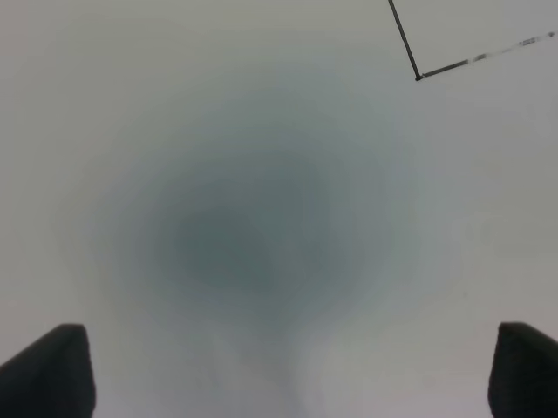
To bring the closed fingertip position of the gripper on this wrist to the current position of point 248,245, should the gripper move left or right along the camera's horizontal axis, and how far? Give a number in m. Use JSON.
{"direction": "left", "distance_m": 0.027}

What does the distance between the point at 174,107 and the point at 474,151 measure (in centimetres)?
19.8

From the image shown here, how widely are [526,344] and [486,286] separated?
0.810ft

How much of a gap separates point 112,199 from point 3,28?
135mm

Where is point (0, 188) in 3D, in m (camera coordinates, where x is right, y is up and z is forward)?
(-0.183, 0.015, 0.344)

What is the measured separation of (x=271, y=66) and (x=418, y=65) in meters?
0.096

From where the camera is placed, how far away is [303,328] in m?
0.339

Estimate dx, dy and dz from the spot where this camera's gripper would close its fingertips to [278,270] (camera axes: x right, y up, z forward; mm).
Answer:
(-7, -8, 218)

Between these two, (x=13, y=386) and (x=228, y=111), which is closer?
(x=13, y=386)

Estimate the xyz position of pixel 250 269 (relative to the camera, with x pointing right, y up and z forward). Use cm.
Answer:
(-2.1, -3.7, 34.1)

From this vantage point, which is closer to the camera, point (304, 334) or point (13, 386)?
point (13, 386)

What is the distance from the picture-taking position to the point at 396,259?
342mm

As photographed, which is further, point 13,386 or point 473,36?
point 473,36

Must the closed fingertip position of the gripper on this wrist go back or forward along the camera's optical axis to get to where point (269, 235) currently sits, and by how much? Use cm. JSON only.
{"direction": "forward", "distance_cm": 21.9}

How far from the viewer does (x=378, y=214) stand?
344mm

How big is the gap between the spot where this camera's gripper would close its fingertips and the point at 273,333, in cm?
22.0

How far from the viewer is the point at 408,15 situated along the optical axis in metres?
0.352

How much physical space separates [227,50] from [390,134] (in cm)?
12.1

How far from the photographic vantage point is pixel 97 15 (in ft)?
1.152

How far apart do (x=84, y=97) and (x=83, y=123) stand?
17 millimetres

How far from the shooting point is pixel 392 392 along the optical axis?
13.23 inches

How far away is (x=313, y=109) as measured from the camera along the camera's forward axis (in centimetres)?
34.8

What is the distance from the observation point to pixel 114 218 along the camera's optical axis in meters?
0.343

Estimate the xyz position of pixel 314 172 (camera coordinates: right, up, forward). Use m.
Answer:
(0.020, 0.026, 0.346)

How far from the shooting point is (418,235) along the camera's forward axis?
13.51 inches
